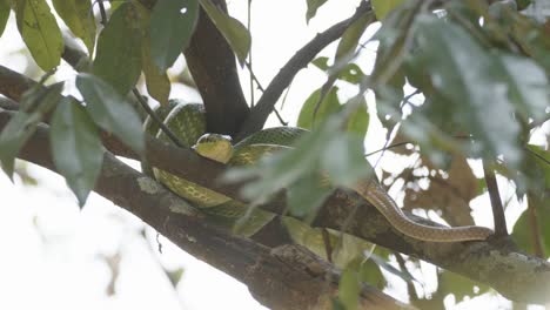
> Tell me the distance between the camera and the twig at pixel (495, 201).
The camera sees the twig at pixel (495, 201) at a depth of 5.5 feet.
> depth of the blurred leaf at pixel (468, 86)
Relative to the camera, the blurred leaf at pixel (468, 86) sits at a depth of 3.7 feet.
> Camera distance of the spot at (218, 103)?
The distance from the camera to the spot at (218, 103) is 6.7 feet.
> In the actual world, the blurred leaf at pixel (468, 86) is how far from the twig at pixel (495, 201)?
The twig at pixel (495, 201) lies at a distance from the blurred leaf at pixel (468, 86) of about 1.8 feet.
